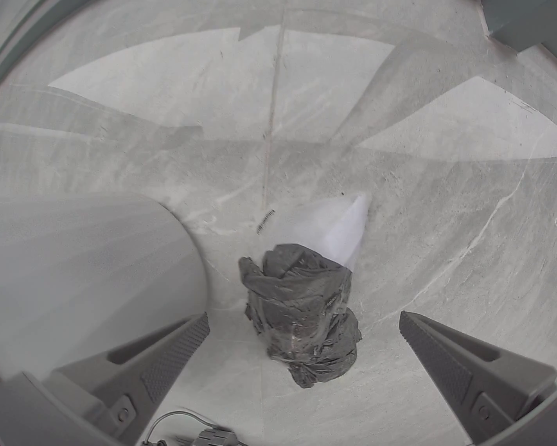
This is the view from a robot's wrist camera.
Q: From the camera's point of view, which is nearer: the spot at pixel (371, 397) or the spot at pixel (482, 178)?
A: The spot at pixel (482, 178).
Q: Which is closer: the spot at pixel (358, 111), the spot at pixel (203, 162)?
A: The spot at pixel (358, 111).
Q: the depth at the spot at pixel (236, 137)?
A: 16.1 cm.
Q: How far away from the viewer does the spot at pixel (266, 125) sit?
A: 15.5 cm.
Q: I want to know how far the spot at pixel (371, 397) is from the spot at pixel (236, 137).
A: 34.1 cm.
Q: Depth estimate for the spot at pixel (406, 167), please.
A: 14.2 cm.
